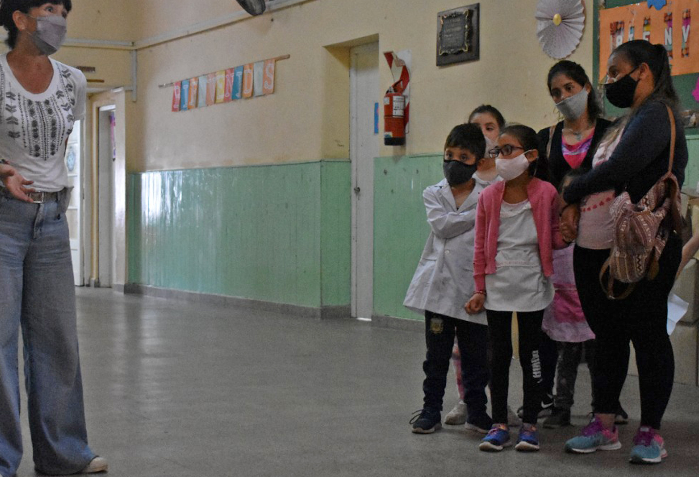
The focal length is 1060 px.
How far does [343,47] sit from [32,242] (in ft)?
17.6

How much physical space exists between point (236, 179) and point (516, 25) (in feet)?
11.7

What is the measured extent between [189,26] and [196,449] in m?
7.12

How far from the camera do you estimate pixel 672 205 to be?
3212 millimetres

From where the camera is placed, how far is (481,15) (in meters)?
6.63

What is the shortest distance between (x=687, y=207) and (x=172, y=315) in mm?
4682

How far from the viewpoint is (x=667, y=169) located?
325 cm

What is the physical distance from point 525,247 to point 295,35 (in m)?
5.28

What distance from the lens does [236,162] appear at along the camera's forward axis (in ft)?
30.4

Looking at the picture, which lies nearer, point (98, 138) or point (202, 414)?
point (202, 414)

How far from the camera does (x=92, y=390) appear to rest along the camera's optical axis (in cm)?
465

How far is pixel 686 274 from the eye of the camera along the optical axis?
16.1 feet

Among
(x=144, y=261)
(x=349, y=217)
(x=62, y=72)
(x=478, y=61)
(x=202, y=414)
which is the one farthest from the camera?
(x=144, y=261)

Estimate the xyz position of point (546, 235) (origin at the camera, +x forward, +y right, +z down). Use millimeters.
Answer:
(3512, 649, -10)

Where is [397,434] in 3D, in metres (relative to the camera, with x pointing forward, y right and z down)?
(3.72, 0.17, 0.69)

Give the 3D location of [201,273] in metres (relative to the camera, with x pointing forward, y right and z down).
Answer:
(9.75, -1.37, 0.33)

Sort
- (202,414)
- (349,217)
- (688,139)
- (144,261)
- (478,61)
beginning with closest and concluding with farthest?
(202,414) < (688,139) < (478,61) < (349,217) < (144,261)

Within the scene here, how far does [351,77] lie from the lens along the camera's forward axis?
26.8 feet

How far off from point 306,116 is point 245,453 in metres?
5.19

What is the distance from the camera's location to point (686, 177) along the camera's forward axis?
17.4 ft

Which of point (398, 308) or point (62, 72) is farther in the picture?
point (398, 308)

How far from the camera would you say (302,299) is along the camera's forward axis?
27.5ft

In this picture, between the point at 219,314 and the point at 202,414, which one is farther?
the point at 219,314
